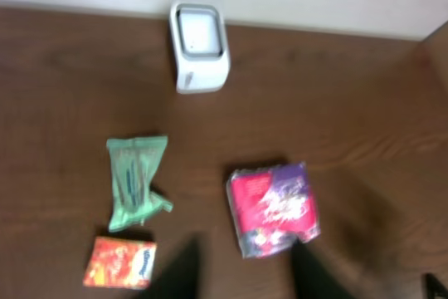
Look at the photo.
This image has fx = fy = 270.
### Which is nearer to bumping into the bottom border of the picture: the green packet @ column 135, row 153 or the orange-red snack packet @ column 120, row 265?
the orange-red snack packet

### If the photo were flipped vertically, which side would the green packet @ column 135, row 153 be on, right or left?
left

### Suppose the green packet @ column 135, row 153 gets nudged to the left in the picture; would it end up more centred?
no

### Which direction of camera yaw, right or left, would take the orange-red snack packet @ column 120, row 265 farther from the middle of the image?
right

